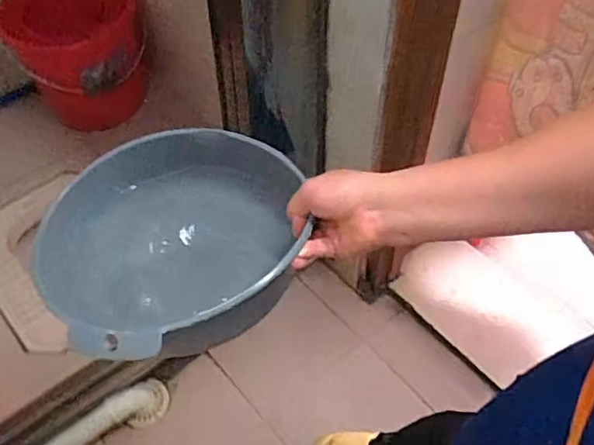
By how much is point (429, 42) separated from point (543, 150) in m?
0.816

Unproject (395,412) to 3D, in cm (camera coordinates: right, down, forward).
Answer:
(24.8, 47.8, 144.3)

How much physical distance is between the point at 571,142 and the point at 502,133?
38.46 inches

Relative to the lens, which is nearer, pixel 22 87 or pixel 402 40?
pixel 402 40

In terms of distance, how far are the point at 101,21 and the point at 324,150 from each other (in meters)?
0.928

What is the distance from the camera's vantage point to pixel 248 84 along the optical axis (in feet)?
3.708

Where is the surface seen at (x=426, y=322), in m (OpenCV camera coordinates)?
(0.349, 0.270, 1.542)

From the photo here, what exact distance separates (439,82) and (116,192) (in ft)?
2.878

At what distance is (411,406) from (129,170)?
3.611 feet

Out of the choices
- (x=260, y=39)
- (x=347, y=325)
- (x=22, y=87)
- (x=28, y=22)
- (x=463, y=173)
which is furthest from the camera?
(x=22, y=87)

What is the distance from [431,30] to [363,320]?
76.0cm

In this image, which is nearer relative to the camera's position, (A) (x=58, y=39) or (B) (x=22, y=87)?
(A) (x=58, y=39)

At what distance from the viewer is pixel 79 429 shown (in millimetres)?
1359

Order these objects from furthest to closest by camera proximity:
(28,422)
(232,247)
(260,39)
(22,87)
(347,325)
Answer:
(22,87)
(347,325)
(28,422)
(260,39)
(232,247)

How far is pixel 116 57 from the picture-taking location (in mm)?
1855

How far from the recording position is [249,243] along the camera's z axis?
581 millimetres

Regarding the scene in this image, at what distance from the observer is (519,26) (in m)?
1.079

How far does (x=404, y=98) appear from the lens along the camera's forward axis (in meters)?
1.262

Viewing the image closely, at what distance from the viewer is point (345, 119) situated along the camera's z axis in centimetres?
126.4

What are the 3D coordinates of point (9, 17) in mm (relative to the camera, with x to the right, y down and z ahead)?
(-821, -587, 1641)

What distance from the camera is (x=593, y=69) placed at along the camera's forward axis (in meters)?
1.060

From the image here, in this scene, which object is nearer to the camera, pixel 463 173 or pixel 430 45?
pixel 463 173

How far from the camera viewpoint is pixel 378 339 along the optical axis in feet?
4.977
